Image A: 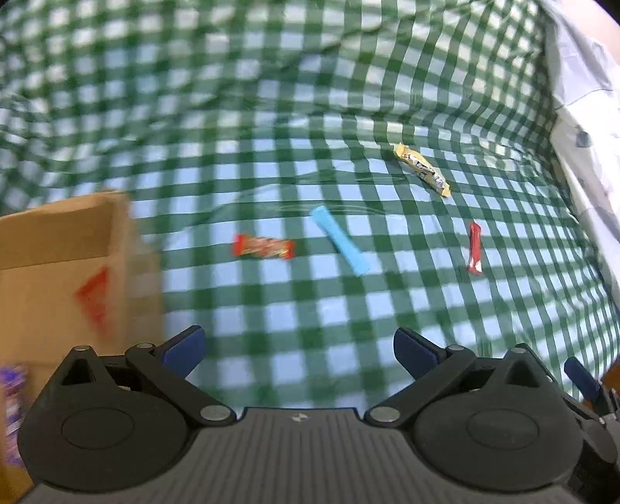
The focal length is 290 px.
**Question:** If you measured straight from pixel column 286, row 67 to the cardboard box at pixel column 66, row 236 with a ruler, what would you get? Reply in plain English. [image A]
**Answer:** ~39.2 cm

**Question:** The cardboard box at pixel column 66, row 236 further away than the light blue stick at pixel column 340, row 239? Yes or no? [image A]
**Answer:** no

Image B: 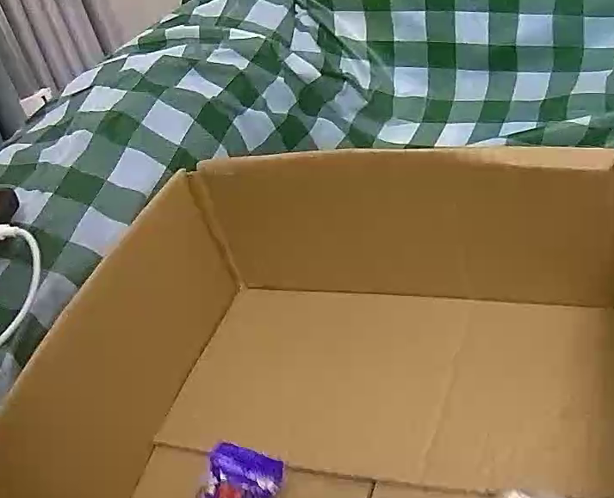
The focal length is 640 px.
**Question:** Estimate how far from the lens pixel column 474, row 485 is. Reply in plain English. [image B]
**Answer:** 27.4 cm or so.

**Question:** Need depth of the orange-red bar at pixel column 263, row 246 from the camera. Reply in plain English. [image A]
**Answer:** It's about 35.1 cm away.

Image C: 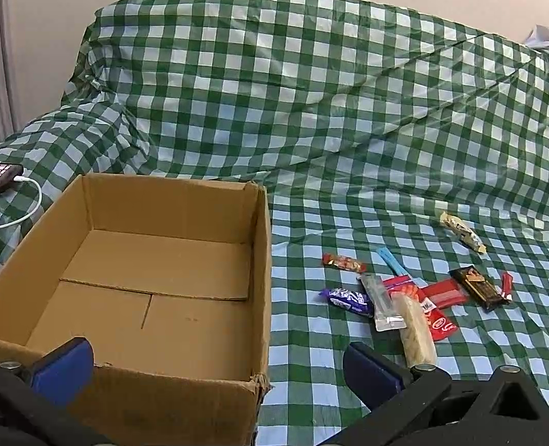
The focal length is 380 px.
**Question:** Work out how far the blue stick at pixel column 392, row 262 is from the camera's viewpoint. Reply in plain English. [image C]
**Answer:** Around 63.4 cm.

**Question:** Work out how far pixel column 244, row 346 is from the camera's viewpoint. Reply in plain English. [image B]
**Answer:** Maybe 39.6 cm.

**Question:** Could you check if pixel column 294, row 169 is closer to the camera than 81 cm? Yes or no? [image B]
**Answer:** yes

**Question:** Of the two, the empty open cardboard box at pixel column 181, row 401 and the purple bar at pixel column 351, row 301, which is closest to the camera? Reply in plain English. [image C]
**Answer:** That would be the empty open cardboard box.

